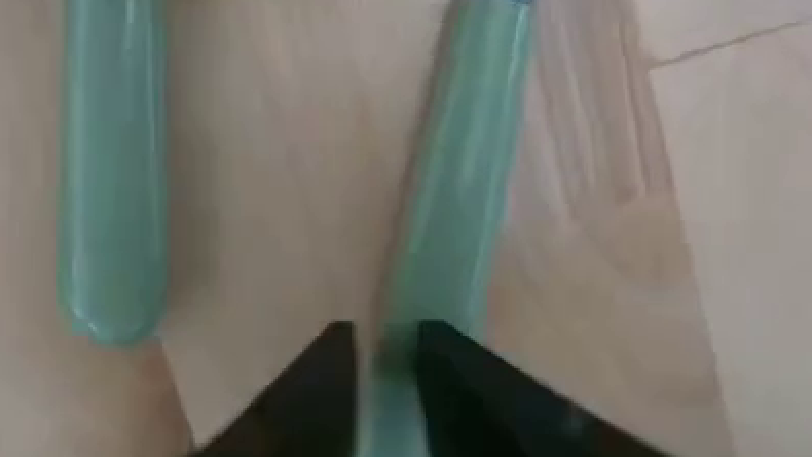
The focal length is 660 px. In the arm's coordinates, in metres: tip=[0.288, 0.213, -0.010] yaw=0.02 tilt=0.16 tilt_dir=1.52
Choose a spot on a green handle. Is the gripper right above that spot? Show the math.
Green handle: pixel (453, 167)
Going straight down, the gripper lands at: (388, 343)
Gap right in the picture ≈ 0.007 m
Gap up in the picture ≈ 0.031 m
Picture right, in the arm's axes = (cos(yaw), sin(yaw)) = (cos(0.02), sin(0.02)) = (1.000, 0.020)
Picture up, in the arm's axes = (-sin(yaw), cos(yaw)) = (-0.020, 1.000)
Move = gap right × picture right + gap up × picture up = 0.007 × (1.000, 0.020) + 0.031 × (-0.020, 1.000) = (0.006, 0.031) m
Goal = tip + move = (0.288, 0.213) + (0.006, 0.031) = (0.294, 0.244) m
Length of the move = √(0.006² + 0.031²) = 0.032 m
Lined up (within 0.02 m)? 0.032 ≥ 0.02, so no
